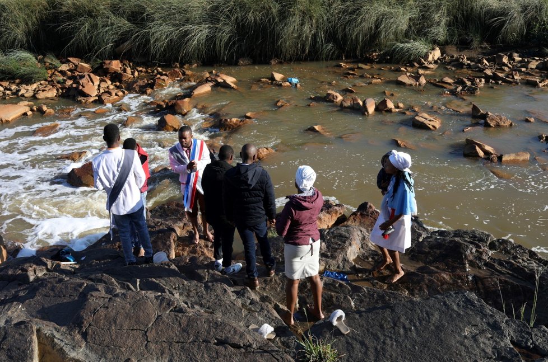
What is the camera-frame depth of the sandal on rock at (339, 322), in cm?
373.0
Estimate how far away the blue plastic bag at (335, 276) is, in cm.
493.8
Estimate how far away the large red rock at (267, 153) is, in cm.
972.7
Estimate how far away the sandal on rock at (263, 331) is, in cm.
370.7
